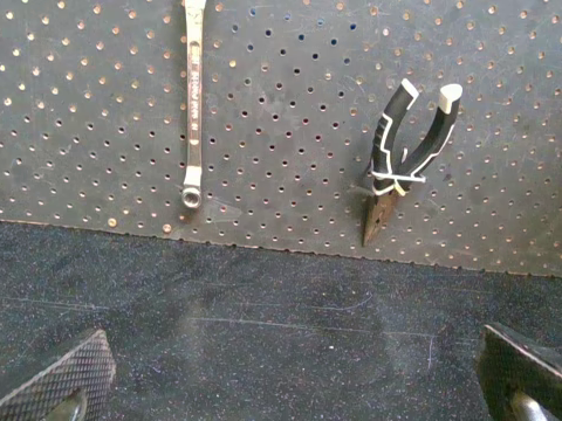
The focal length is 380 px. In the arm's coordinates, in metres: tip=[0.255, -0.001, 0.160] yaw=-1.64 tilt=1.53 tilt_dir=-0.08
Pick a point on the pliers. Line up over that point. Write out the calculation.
Pliers: pixel (384, 185)
Spot straight below the gripper: below the image
Offset right in the image ≈ 0.077 m
Offset up in the image ≈ 0.223 m
Image right, in the arm's axes = (cos(yaw), sin(yaw)) = (cos(-1.64), sin(-1.64)) = (-0.069, -0.998)
Image up, in the arm's axes = (-sin(yaw), cos(yaw)) = (0.998, -0.069)
Move = offset right · image right + offset up · image up = 0.077 · (-0.069, -0.998) + 0.223 · (0.998, -0.069) = (0.217, -0.092) m
Goal = tip + move = (0.255, -0.001) + (0.217, -0.092) = (0.472, -0.093) m
Distance to move = √(0.217² + (-0.092)²) = 0.236 m
Lined up to begin with (within 0.02 m)? 0.236 ≥ 0.02, so no
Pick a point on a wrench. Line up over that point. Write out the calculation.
Wrench: pixel (191, 105)
Spot straight below the gripper: below the image
Offset right in the image ≈ -0.091 m
Offset up in the image ≈ 0.241 m
Image right, in the arm's axes = (cos(yaw), sin(yaw)) = (cos(-1.64), sin(-1.64)) = (-0.069, -0.998)
Image up, in the arm's axes = (-sin(yaw), cos(yaw)) = (0.998, -0.069)
Move = offset right · image right + offset up · image up = -0.091 · (-0.069, -0.998) + 0.241 · (0.998, -0.069) = (0.247, 0.074) m
Goal = tip + move = (0.255, -0.001) + (0.247, 0.074) = (0.502, 0.073) m
Distance to move = √(0.247² + 0.074²) = 0.258 m
Lined up to begin with (within 0.02 m)? 0.258 ≥ 0.02, so no
